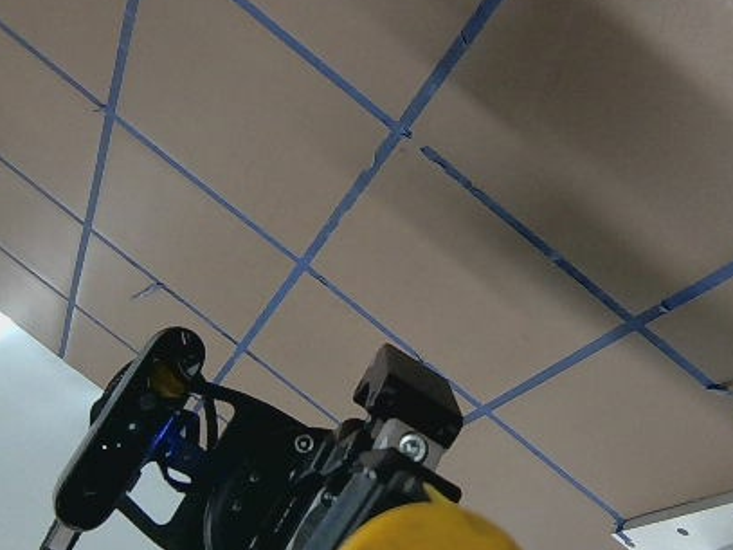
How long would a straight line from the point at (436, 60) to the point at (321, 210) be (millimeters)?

That's roughly 219 mm.

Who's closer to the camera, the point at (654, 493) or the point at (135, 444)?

The point at (135, 444).

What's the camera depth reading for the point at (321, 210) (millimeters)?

761 mm.

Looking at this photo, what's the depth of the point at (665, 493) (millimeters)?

792 mm from the camera.

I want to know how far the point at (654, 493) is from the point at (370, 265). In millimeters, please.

They're about 354 mm apart.

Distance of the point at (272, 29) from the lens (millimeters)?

Approximately 641 mm.

